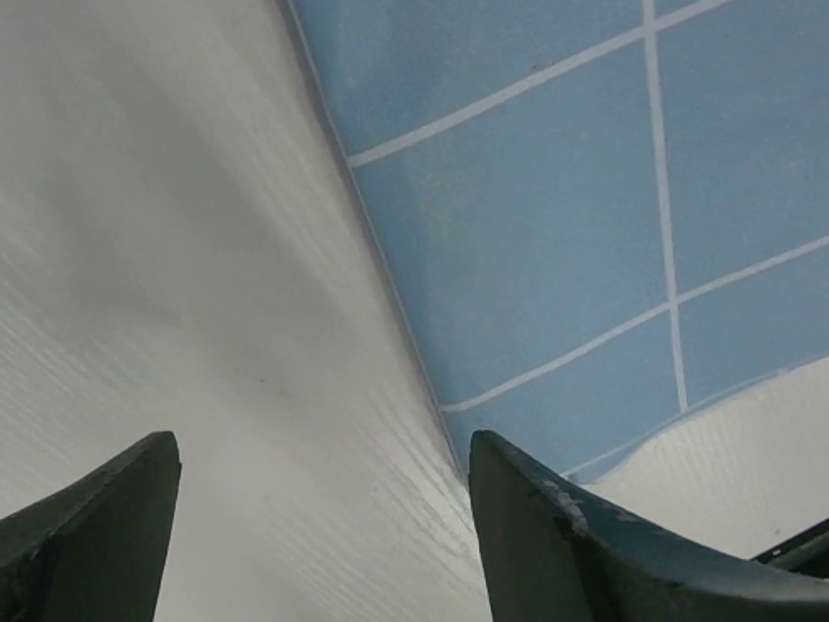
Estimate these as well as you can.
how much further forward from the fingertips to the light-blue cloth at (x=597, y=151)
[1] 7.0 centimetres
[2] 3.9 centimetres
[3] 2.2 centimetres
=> 1
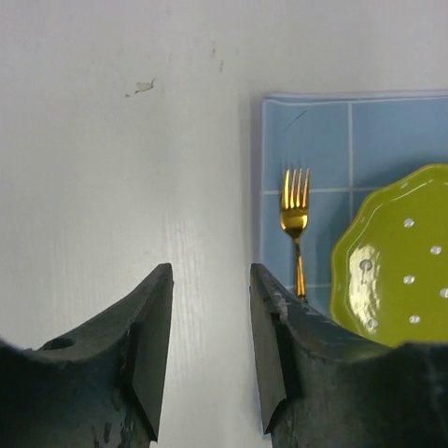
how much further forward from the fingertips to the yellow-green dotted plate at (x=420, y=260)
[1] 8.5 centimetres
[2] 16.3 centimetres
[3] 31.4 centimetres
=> 1
